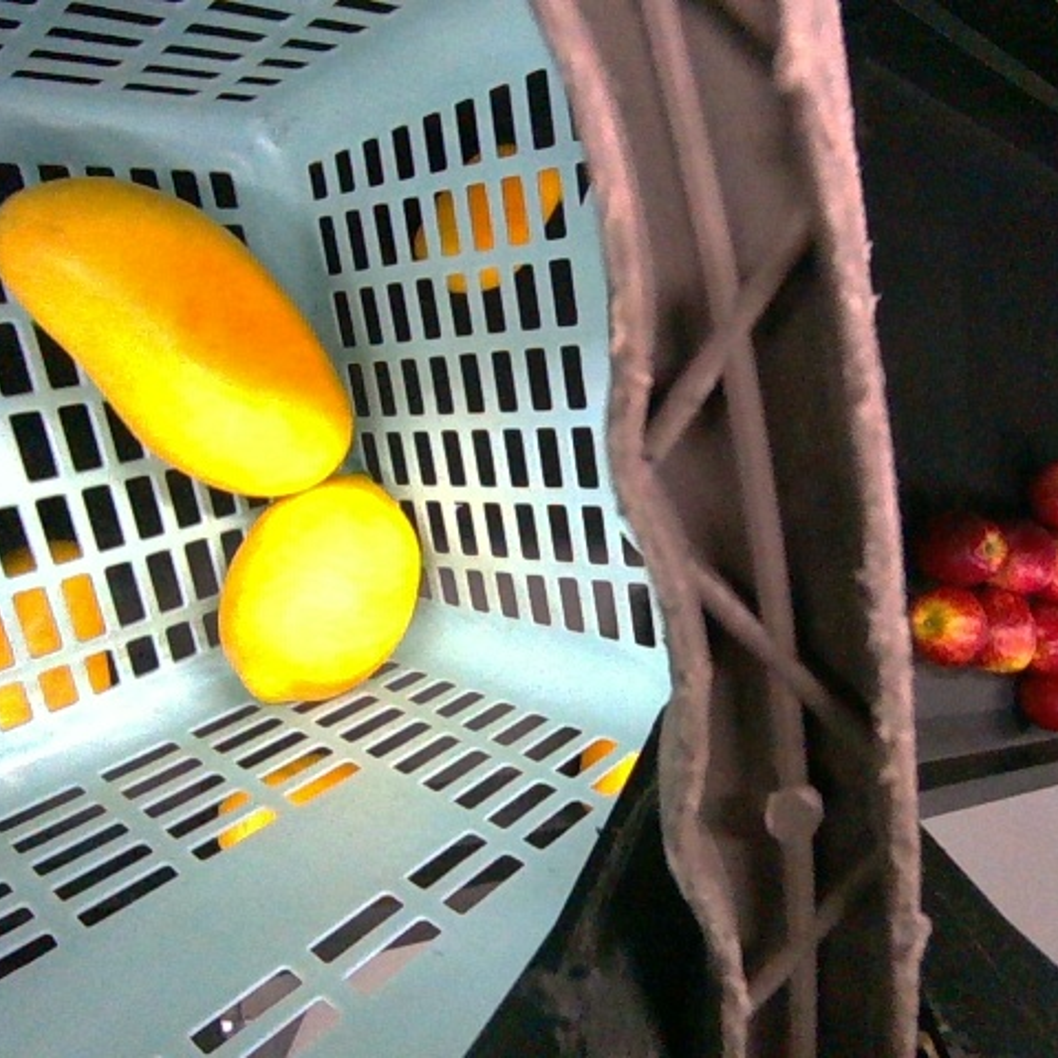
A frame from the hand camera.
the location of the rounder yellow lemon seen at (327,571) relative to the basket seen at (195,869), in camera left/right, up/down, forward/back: 1.5 cm right, 7.6 cm up and 5.5 cm forward
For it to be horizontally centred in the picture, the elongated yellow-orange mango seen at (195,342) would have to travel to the right.
